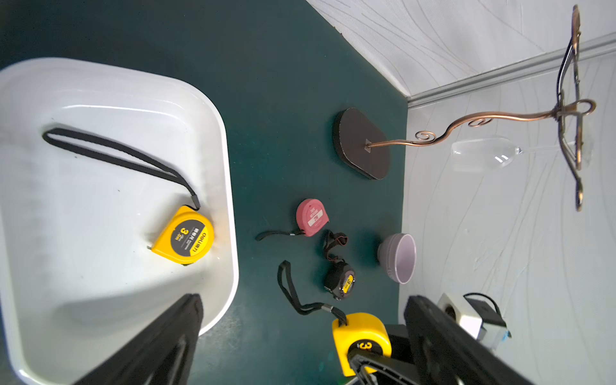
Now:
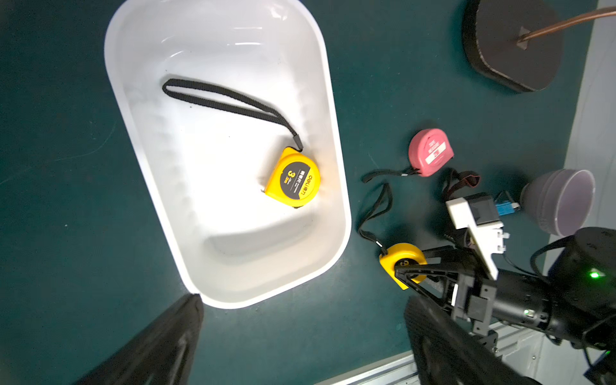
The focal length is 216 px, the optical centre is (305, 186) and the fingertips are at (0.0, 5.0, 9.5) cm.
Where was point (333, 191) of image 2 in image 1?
[225, 247]
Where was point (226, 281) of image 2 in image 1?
[79, 358]
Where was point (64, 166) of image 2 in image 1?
out of view
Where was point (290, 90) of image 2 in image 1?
[193, 156]
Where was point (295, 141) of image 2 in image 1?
[193, 200]
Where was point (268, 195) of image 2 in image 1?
[154, 252]
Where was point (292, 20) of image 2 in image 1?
[198, 105]
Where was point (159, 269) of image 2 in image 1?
out of view
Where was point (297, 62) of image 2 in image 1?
[202, 134]
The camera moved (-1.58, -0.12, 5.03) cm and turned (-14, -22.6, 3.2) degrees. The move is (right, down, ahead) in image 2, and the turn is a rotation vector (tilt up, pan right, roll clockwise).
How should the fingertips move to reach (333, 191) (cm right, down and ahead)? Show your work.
In image 1: (225, 247)
Lens distortion: small, but non-square pixels can throw off triangulation
Depth by eye: about 23.2 cm
Right of the camera = (x - centre x) * depth / focal length = (333 - 305) * 23.2 / 216 = 3.0 cm
Down from the camera = (y - centre y) * depth / focal length = (191 - 186) * 23.2 / 216 = 0.5 cm
Offset = (right, down, depth) - fingertips = (3.0, 0.5, 23.2) - (0.0, 5.0, 9.5) = (3.0, -4.5, 13.7) cm
Between the fingers? no
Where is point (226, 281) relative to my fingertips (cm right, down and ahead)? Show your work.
In image 1: (79, 358)
Lens distortion: small, but non-square pixels can throw off triangulation
Depth by eye: about 22.0 cm
Right of the camera: about -8.0 cm
Down from the camera: about 9.1 cm
Offset = (right, down, depth) - fingertips = (-8.0, 9.1, 22.0) - (0.0, 5.0, 9.5) = (-8.0, 4.1, 12.5) cm
Between the fingers? no
